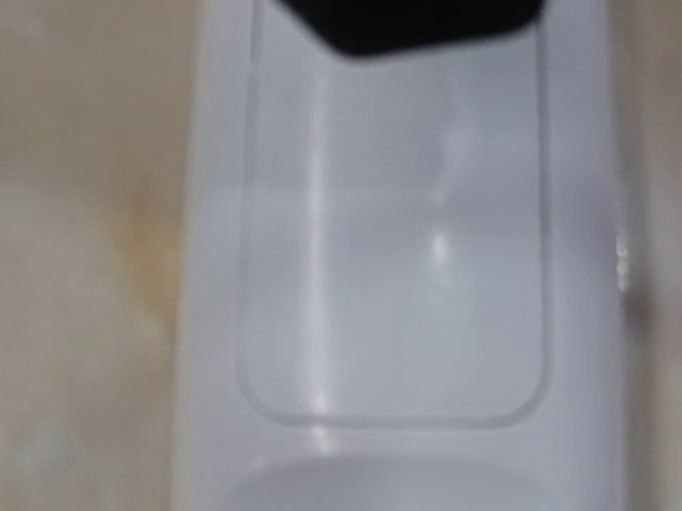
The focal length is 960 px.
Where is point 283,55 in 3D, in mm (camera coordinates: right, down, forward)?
(-5, -19, 89)

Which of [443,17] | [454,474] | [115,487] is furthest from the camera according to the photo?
[115,487]

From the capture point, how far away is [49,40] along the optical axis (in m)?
0.110

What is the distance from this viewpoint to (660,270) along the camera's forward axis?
109 millimetres

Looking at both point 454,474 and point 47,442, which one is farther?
point 47,442

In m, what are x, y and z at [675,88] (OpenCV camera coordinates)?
(0.041, -0.020, 0.112)

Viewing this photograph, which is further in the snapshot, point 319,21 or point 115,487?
point 115,487

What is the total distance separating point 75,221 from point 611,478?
0.064m

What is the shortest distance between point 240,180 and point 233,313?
0.012 m

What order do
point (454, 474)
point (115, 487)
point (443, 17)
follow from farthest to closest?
point (115, 487), point (454, 474), point (443, 17)

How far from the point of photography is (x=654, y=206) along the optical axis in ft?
0.361

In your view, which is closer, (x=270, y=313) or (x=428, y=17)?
(x=428, y=17)

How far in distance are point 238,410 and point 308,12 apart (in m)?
0.040

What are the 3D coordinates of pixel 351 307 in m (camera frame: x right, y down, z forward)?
(0.001, 0.005, 0.085)

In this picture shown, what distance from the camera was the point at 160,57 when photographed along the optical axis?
0.111 meters

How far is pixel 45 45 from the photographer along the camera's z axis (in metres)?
0.110

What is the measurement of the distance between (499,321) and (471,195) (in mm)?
12

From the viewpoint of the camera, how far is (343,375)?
0.278 feet

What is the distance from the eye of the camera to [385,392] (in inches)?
3.31

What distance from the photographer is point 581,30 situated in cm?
9.8

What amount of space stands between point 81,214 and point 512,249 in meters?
0.050

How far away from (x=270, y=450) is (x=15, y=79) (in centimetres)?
5.6

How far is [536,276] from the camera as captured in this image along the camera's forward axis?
0.282ft
